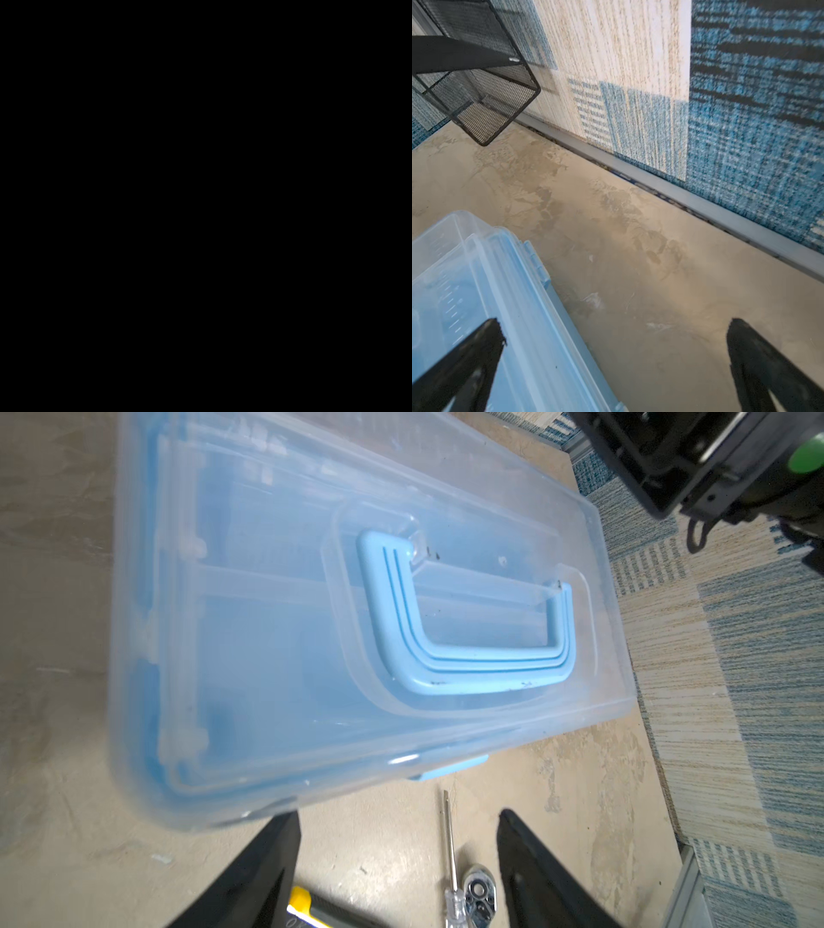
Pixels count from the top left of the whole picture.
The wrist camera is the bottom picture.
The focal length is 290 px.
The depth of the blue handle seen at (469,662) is 111mm.
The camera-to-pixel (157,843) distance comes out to 146mm.
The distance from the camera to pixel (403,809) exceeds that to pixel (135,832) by 81mm.
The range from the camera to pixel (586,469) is 558mm.
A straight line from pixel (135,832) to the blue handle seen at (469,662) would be 179mm long.
